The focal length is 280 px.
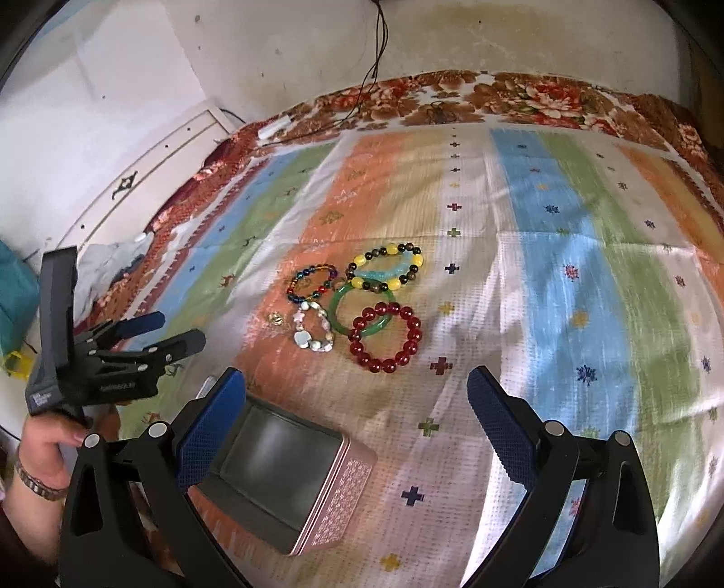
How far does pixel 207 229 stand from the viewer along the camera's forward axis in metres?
0.574

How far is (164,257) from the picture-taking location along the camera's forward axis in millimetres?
571

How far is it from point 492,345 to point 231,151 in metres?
1.136

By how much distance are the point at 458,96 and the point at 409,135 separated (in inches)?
11.55

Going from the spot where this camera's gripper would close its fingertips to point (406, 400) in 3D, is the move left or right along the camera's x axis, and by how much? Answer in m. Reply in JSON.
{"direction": "right", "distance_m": 0.037}

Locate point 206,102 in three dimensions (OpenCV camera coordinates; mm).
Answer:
(-759, -951, 955)

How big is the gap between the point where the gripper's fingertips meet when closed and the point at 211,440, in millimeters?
76

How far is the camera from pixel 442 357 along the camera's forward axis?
23.8cm

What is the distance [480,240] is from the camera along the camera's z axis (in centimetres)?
30.6

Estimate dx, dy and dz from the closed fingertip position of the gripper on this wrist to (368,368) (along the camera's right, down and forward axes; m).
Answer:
(0.005, 0.030, 0.124)

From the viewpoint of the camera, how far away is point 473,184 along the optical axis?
38.3 centimetres

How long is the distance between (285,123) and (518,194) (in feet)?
3.067

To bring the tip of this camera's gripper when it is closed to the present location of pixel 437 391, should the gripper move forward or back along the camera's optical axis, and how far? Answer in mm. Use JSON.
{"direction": "forward", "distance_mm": 89}

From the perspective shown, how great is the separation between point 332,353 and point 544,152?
21.05 inches

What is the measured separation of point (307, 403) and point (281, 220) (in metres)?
0.346

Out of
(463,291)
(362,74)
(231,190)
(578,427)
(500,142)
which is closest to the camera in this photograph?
(578,427)

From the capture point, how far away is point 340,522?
144 mm

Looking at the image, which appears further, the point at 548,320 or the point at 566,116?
the point at 566,116

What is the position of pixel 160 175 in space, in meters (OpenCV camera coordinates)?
(-0.810, -0.490, 0.827)

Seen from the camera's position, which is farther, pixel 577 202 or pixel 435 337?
pixel 577 202

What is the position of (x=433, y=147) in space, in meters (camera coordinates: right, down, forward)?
(0.149, -0.309, 0.503)

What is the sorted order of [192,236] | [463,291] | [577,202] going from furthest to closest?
[192,236], [577,202], [463,291]

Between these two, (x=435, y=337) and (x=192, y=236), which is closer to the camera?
(x=435, y=337)

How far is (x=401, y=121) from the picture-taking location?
0.653 metres

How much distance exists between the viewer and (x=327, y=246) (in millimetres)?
387

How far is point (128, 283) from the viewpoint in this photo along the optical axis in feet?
1.766

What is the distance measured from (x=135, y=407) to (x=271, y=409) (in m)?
0.304
